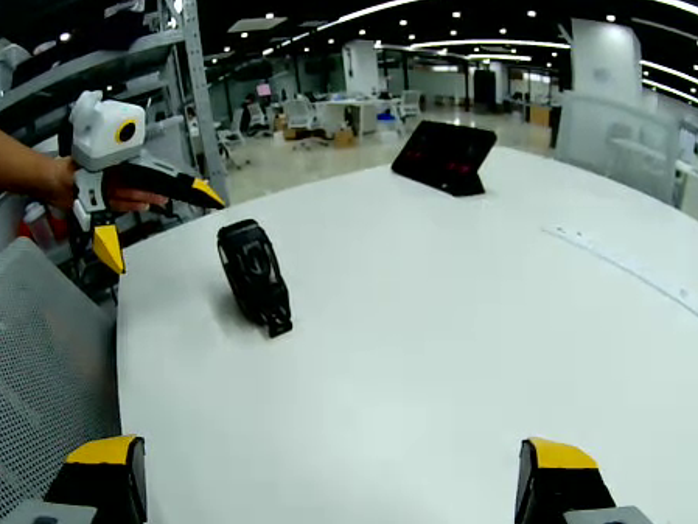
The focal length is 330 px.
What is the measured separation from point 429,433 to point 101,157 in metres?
0.373

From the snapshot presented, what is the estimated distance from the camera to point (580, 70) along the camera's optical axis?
2.742 m

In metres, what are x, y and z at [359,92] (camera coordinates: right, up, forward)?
(0.228, 3.107, 5.471)

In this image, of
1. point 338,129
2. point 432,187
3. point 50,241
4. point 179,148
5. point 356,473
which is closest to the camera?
point 356,473

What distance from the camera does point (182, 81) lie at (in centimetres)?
126.3

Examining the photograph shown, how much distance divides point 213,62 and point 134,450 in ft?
21.787

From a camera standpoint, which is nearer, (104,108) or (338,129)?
(104,108)

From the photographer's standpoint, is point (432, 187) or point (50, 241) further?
point (50, 241)

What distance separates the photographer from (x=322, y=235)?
0.440 meters

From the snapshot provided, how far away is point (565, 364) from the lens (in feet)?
0.718

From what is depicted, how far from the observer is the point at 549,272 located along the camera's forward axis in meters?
0.326

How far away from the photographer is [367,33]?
5.116 m

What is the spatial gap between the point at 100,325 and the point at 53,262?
87.0cm

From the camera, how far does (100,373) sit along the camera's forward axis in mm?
256

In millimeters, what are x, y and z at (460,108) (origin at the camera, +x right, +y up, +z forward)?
(2080, 2846, 5366)

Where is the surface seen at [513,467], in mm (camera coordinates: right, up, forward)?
(105, -126, 158)

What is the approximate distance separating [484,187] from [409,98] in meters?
5.457

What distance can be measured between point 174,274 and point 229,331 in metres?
0.170

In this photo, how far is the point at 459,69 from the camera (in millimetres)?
5222

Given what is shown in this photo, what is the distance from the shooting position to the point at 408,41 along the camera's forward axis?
17.060ft

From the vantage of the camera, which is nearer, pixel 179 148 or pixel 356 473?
pixel 356 473

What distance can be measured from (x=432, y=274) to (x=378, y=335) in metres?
0.105

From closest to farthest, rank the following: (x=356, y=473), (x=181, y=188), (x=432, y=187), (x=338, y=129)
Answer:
(x=356, y=473) → (x=181, y=188) → (x=432, y=187) → (x=338, y=129)
